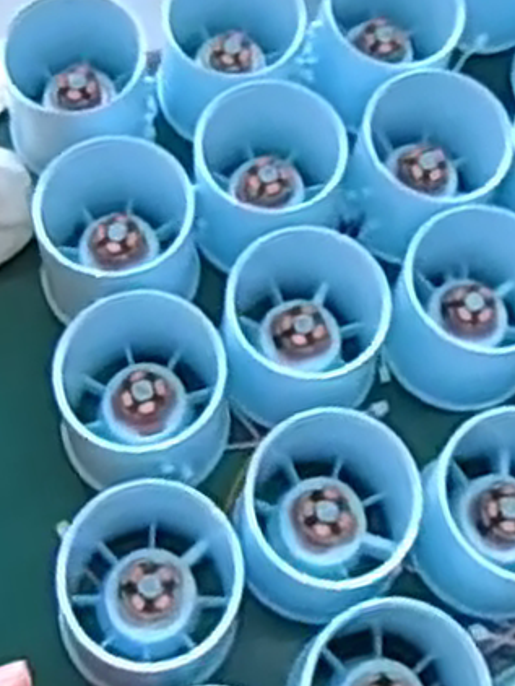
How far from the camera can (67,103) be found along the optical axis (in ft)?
1.383

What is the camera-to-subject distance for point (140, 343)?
0.406 meters

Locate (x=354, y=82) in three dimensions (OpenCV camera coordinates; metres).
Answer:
(0.035, -0.094, 0.422)

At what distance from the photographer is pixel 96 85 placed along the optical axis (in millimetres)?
424

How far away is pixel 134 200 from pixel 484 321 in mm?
132

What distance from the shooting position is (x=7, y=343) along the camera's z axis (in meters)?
0.425

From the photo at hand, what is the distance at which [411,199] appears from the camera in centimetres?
40.4

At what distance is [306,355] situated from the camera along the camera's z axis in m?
0.394

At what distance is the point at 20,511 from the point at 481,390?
0.542ft

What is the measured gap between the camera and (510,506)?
14.76 inches

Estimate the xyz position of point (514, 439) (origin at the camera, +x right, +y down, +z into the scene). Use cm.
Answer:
(8.4, 3.1, 39.7)

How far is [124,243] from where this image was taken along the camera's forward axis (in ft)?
1.310

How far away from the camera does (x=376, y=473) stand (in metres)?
0.401

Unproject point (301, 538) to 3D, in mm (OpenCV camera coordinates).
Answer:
(14, 59, 379)
